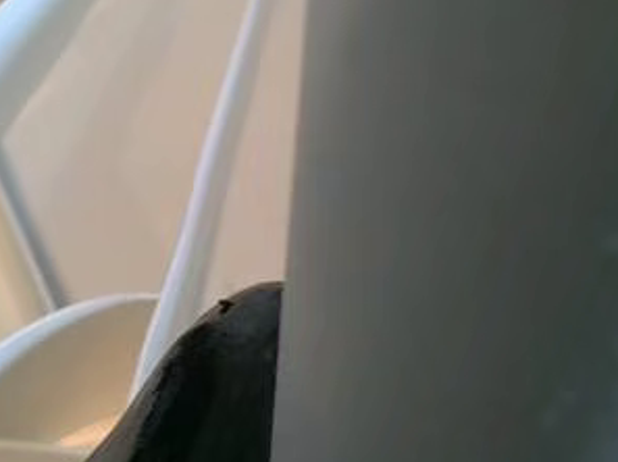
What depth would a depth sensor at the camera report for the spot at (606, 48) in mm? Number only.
42
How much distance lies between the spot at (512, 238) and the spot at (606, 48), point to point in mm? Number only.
12
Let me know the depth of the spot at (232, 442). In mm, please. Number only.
64
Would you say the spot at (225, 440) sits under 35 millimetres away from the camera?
no
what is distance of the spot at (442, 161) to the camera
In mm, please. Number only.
49
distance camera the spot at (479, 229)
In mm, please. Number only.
49
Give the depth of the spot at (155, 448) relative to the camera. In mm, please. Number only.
63
